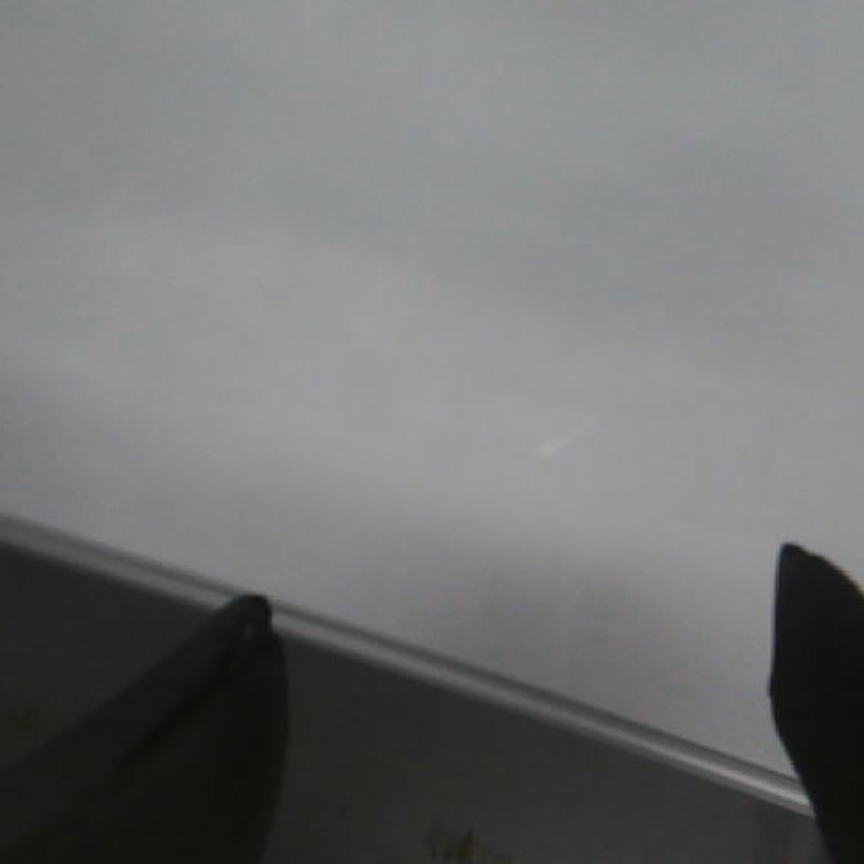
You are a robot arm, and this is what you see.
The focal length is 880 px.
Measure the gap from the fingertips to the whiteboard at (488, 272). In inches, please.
I'd put it at 8.1 in.

